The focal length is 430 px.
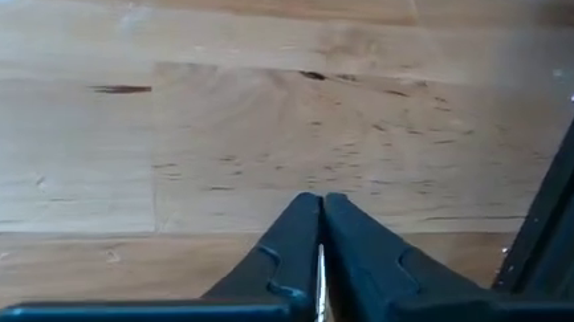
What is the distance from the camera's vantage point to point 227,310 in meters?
0.04

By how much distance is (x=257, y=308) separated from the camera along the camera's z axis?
0.04 m

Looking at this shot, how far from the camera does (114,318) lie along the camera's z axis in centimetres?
3.5

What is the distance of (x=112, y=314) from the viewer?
3.5 cm

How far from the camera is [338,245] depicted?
84mm

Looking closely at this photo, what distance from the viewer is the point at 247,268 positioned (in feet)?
0.22
